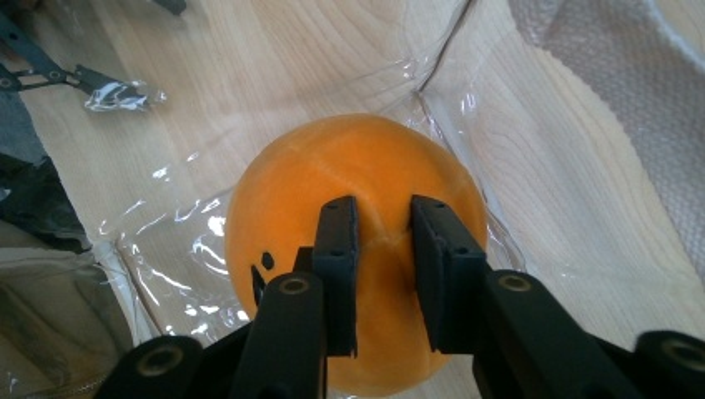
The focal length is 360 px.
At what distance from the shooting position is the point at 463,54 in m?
0.240

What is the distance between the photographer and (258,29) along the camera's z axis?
0.246m

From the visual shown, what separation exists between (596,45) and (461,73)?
16.7cm

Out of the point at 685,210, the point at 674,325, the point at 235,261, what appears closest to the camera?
the point at 685,210

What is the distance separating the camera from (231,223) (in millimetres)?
141

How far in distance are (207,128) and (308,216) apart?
0.561ft

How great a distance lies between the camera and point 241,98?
9.66 inches

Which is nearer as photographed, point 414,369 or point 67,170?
point 414,369

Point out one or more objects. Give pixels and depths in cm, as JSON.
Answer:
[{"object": "toy", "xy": [358, 157], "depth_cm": 11.7}]

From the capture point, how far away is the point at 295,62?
24.4 centimetres

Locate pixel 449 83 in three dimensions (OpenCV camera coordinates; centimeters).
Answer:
(6.5, -7.7, 24.0)

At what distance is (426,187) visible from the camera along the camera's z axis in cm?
11.9

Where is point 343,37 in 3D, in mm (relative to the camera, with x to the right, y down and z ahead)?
(-6, -109, 244)

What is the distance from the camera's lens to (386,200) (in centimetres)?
10.4

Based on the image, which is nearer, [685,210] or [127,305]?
[685,210]

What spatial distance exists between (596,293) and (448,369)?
108mm

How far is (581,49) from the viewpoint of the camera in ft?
0.278

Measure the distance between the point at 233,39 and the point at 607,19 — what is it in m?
0.230
